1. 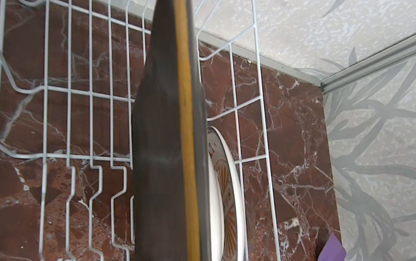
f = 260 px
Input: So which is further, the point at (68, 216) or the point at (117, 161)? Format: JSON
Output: {"answer": "point at (117, 161)"}
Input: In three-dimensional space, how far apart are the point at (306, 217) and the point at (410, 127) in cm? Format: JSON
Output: {"answer_cm": 32.2}
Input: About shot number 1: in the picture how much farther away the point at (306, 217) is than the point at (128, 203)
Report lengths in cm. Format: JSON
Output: {"answer_cm": 22.1}
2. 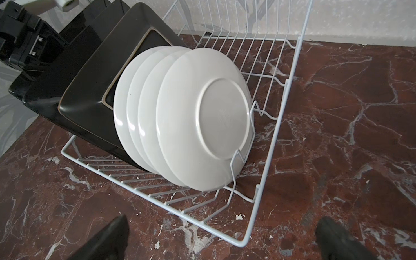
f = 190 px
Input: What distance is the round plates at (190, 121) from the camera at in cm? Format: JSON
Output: {"answer_cm": 24.0}
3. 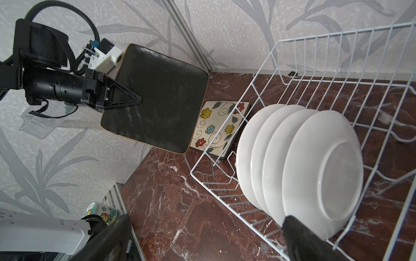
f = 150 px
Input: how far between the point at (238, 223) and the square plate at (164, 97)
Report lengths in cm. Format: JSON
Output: {"answer_cm": 33.3}
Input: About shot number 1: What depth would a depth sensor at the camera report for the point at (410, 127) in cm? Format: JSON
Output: {"answer_cm": 63.2}
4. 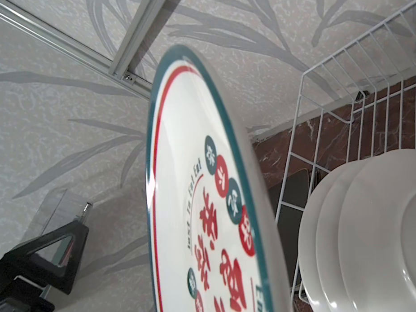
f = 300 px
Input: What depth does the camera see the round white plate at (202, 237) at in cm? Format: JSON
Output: {"answer_cm": 17.5}
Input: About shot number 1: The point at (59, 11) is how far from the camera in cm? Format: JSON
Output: {"answer_cm": 38.0}
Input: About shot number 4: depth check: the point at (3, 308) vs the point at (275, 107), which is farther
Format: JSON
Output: {"answer": "point at (275, 107)"}
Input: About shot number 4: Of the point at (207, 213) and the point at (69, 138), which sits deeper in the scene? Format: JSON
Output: {"answer": "point at (69, 138)"}
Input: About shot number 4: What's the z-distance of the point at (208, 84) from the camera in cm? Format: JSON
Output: {"answer_cm": 9.4}
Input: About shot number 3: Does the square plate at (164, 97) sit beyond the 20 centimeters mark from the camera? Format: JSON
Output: {"answer": true}
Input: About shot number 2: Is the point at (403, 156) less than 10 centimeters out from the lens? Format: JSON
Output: {"answer": false}
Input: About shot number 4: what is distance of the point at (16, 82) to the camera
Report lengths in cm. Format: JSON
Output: {"answer_cm": 79.1}
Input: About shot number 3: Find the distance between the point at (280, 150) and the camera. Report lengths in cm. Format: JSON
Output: {"answer_cm": 22.7}
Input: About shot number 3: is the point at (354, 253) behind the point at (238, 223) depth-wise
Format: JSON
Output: {"answer": false}
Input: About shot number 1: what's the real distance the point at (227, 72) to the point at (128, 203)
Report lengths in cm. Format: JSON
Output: {"answer_cm": 31.2}
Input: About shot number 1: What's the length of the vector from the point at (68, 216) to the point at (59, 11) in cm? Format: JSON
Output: {"answer_cm": 26.1}
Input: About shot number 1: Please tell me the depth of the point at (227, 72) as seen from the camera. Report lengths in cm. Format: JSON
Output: {"answer_cm": 54.5}
